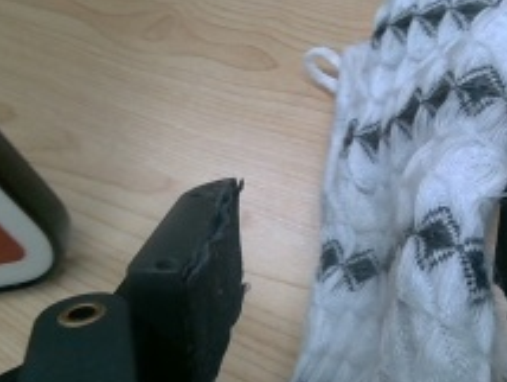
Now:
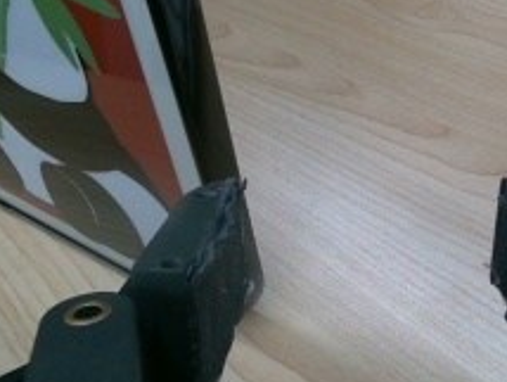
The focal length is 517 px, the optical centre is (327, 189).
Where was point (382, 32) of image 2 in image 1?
[106, 63]
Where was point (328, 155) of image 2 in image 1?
hidden
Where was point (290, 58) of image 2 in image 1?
[4, 109]
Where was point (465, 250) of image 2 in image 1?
hidden
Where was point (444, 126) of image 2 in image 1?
[166, 177]
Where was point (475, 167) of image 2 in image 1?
hidden
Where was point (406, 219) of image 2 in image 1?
hidden
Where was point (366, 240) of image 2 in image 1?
hidden
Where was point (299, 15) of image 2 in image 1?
[17, 52]
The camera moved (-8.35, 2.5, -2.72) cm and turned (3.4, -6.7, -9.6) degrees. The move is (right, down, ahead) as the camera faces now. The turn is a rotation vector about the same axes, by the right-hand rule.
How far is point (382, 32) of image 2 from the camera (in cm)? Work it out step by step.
Same point in image 1: (106, 63)
Lens distortion: small
Without the rotation = (106, 63) rotated by (-3.4, 6.7, 9.6) degrees = (197, 71)
Disparity in x = 197 − 382 = -185 px
Pixels from centre = 197 − 327 = -130 px
Depth = (focal length × move right − pixels from centre × move ahead) / disparity = (517 × (-8.35) − (-130) × (-2.72)) / (-185) = (-4316.95 − 353.6) / (-185) = -4670.55 / (-185) = 25.2 cm
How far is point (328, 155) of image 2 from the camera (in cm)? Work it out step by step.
Same point in image 1: hidden, so can't triangulate
Estimated depth ≈ 22.1 cm
